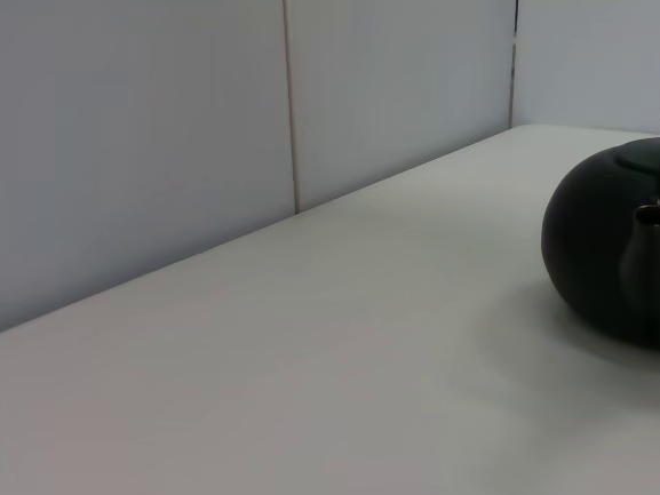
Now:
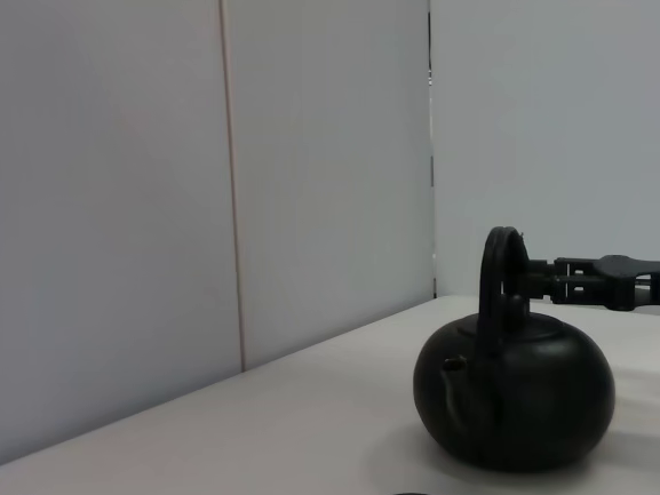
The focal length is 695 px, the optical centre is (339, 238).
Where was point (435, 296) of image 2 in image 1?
[510, 126]
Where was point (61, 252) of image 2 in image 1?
[61, 53]
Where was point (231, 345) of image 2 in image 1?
[284, 182]
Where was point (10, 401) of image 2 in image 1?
[14, 251]
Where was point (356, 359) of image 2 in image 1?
[434, 200]
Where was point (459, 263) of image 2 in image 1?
[544, 85]
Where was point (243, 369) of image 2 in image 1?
[297, 211]
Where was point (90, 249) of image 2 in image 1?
[102, 51]
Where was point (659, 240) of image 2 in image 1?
out of view
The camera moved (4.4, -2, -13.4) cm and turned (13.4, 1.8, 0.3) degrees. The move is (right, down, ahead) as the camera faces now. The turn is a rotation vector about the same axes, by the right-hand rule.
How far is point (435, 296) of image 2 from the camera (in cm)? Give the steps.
Match in image 1: (510, 126)
Lens distortion: small
With the camera's turn undone = (510, 126) rotated by (-13.4, -1.8, -0.3) degrees = (485, 289)
Disparity in x = 485 - 435 = 50 px
Pixels from centre = 485 - 339 = 146 px
Depth = (focal length * move right - pixels from centre * move ahead) / disparity = (695 * 4.4 - 146 * (-13.4)) / 50 = (3058 - (-1956.4)) / 50 = 5014.4 / 50 = 100.3 cm
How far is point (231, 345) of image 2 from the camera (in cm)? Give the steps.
Match in image 1: (284, 182)
Lens distortion: small
With the camera's turn undone = (284, 182) rotated by (-13.4, -1.8, -0.3) degrees = (261, 346)
Disparity in x = 261 - 231 = 30 px
Pixels from centre = 261 - 339 = -78 px
Depth = (focal length * move right - pixels from centre * move ahead) / disparity = (695 * 4.4 - (-78) * (-13.4)) / 30 = (3058 - 1045.2) / 30 = 2012.8 / 30 = 67.1 cm
